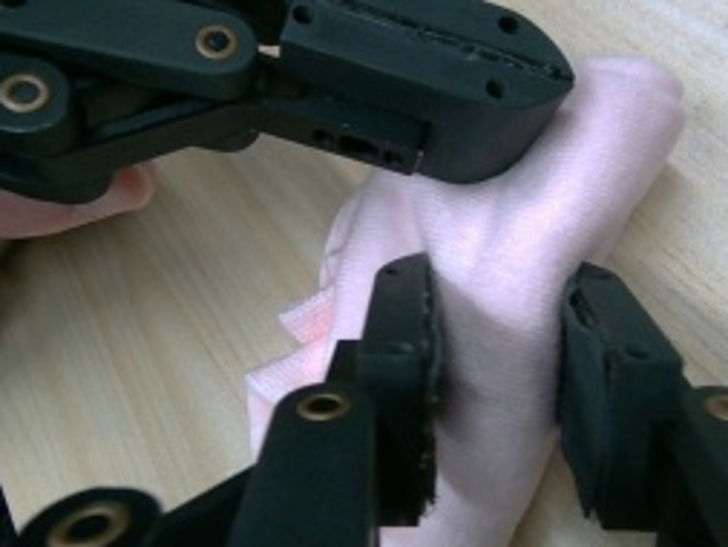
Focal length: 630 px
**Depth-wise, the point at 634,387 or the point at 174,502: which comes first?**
the point at 634,387

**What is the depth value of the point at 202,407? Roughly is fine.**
0.15 m

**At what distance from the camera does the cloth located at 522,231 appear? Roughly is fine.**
0.08 m

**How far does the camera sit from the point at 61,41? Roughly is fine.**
0.08 m

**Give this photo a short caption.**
Black grippers handling pink fabric

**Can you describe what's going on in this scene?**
A pale pink piece of fabric lies bunched up on a light wood-grain surface. Two black jaws reach in from the bottom on either side of it, while another black mechanical arm extends from the upper left and meets the fabric near the top.

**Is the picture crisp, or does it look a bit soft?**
It looks a bit soft, with fine details slightly blurred.

